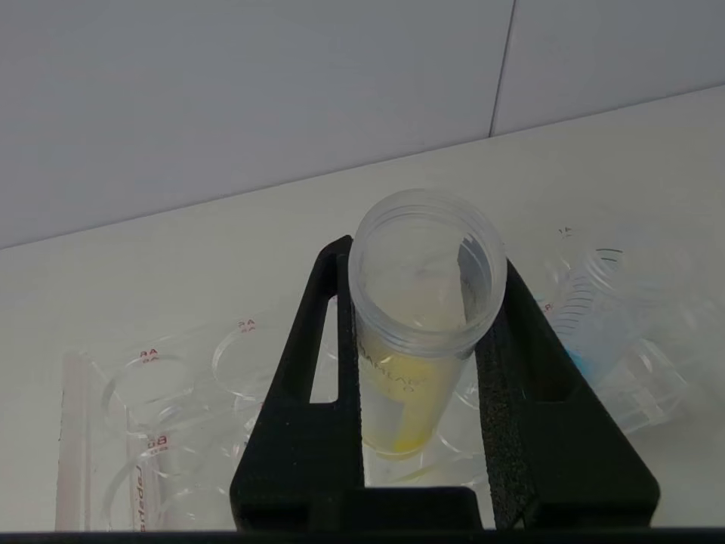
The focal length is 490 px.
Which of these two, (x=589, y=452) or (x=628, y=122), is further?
(x=628, y=122)

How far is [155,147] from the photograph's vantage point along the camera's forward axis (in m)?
0.326

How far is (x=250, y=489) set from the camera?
66 millimetres

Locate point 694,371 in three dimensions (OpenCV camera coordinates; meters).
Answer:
(0.178, 0.053, 0.256)

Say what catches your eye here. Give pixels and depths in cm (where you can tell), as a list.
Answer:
- blue tube [592,332]
- rack [150,422]: 24.2 cm

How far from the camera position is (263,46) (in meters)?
0.309

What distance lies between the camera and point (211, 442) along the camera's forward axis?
0.763 feet

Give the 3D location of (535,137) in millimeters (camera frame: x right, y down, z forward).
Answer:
(152, -118, 422)

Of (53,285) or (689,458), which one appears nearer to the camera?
(689,458)

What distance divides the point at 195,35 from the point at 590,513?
0.314 m

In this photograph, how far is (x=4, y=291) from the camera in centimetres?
30.6

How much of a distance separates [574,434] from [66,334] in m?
0.293

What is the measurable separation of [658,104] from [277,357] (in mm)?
439

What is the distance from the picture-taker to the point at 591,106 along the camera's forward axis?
1.478 feet

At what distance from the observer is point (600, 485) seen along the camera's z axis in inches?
2.51

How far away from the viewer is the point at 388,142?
0.394 metres

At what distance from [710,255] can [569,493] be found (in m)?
0.329

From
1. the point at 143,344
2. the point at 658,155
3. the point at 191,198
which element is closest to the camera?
the point at 143,344
